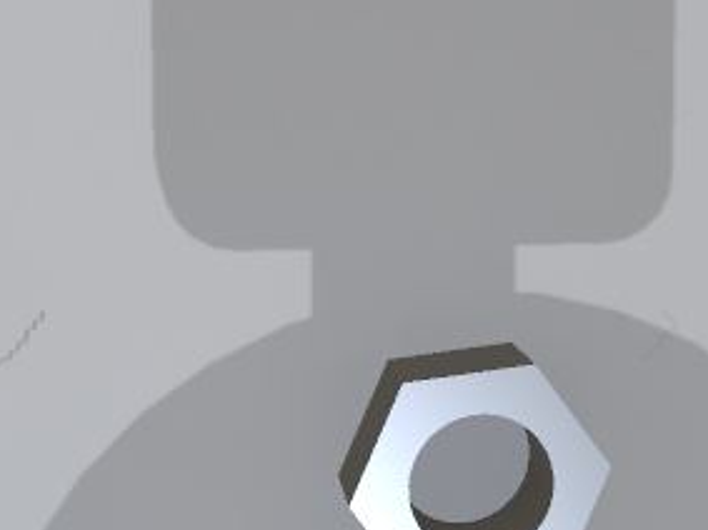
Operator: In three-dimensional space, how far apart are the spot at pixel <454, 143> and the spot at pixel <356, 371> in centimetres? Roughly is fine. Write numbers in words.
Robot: Two centimetres
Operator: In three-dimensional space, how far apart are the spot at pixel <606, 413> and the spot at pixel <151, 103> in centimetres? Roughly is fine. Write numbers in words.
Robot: Four centimetres
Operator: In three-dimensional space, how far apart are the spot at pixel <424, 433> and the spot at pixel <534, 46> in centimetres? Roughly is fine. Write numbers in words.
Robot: Three centimetres
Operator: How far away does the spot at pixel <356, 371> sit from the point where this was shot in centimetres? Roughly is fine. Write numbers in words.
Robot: Twelve centimetres
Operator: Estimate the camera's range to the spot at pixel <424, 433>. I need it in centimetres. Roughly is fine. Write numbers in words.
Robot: Twelve centimetres
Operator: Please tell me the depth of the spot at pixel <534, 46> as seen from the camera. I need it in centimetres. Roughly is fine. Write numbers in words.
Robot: Twelve centimetres
